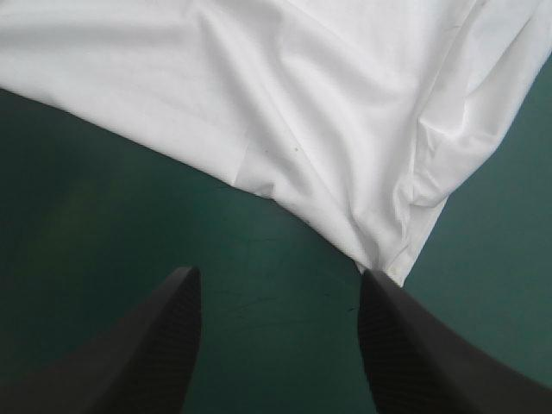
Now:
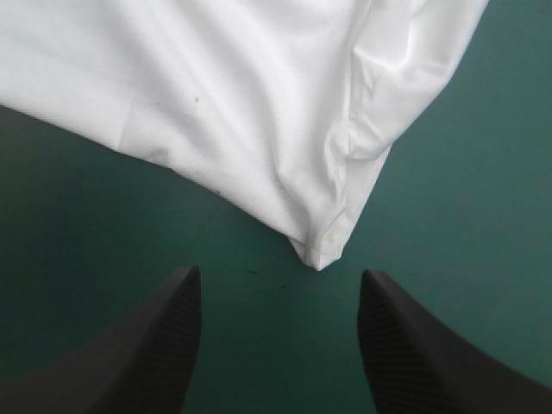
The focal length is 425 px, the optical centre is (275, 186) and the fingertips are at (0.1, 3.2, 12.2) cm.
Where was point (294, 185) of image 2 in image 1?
[365, 224]
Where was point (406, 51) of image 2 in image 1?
[462, 123]
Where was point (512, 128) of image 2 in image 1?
out of view
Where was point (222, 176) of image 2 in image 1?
[312, 209]
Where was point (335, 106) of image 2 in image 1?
[402, 163]
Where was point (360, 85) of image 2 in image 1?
[423, 148]
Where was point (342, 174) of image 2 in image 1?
[407, 217]
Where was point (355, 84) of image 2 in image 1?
[420, 146]
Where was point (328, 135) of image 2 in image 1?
[396, 185]
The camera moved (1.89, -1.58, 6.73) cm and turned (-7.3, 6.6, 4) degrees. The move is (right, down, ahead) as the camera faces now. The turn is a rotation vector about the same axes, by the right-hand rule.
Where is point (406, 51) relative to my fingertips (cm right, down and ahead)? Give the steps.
Match in image 1: (462, 123)
Lens distortion: small
Without the rotation = (462, 123) rotated by (7.3, -6.6, -4) degrees = (404, 59)
Disparity in y = 59 - 51 = 8 px, too small to triangulate
Depth by eye ≈ 23.2 cm
Right of the camera = (x - centre x) * depth / focal length = (406 - 275) * 23.2 / 425 = 7.2 cm
Down from the camera = (y - centre y) * depth / focal length = (51 - 186) * 23.2 / 425 = -7.4 cm
From the fingertips = (right, down, depth) - fingertips = (7.2, -7.4, 23.2) - (0.1, 3.2, 12.2) = (7.1, -10.6, 11.0) cm
Between the fingers? no
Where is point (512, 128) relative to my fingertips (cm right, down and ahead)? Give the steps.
Match in image 1: out of view, so can't triangulate
Depth by eye ≈ 24.8 cm
Right of the camera = (x - centre x) * depth / focal length = (512 - 275) * 24.8 / 425 = 13.8 cm
Down from the camera = (y - centre y) * depth / focal length = (128 - 186) * 24.8 / 425 = -3.4 cm
From the fingertips = (right, down, depth) - fingertips = (13.8, -3.4, 24.8) - (0.1, 3.2, 12.2) = (13.7, -6.6, 12.6) cm
Between the fingers? no
